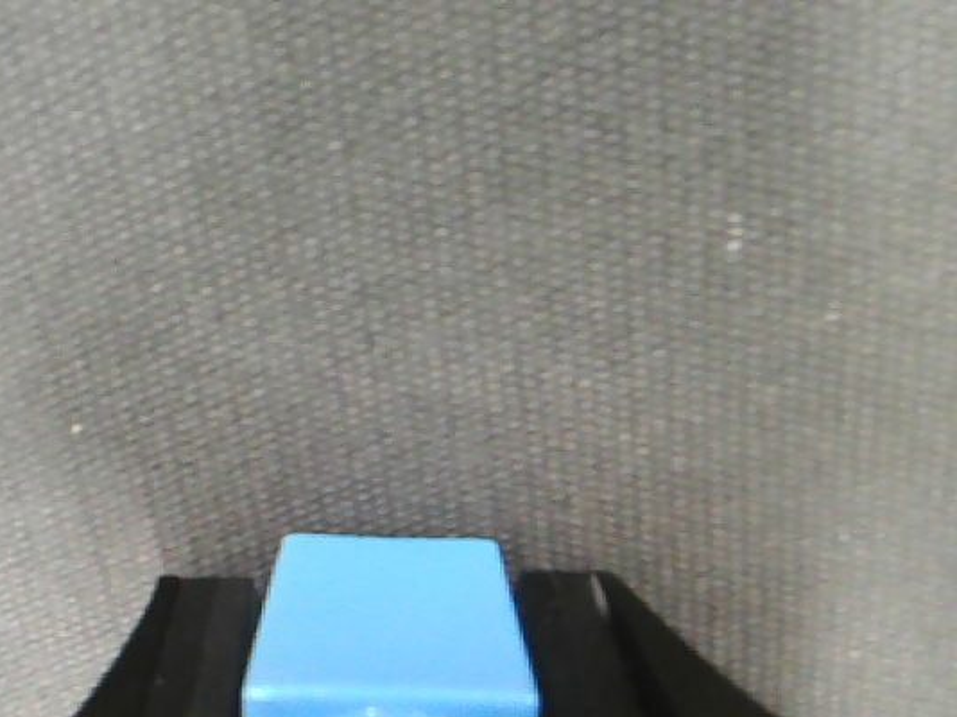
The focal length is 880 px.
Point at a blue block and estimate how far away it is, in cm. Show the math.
Pixel: (389, 699)
Opposite edges: (242, 697), (536, 697)
Size in the image = 536 − 242 = 294 px
True size ≈ 2.8 cm
Depth = focal length × true size ÷ size in the image = 880 × 2.8 ÷ 294 = 8.4 cm
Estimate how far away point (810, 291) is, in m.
0.110
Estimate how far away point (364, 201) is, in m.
0.113
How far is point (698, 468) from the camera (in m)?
0.119
